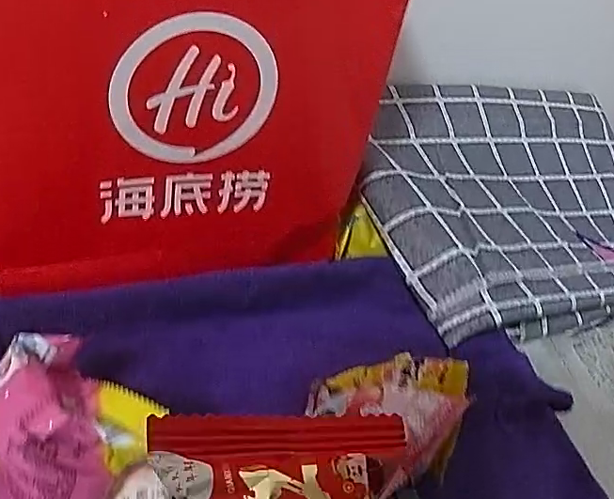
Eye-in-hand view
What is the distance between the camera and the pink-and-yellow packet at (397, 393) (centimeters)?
27.6 centimeters
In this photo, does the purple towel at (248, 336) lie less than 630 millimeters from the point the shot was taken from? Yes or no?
yes
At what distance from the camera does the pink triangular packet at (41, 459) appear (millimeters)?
208 millimeters
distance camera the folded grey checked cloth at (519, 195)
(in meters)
0.469 meters
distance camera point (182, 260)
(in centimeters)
34.5 centimeters
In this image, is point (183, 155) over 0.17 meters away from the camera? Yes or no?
yes
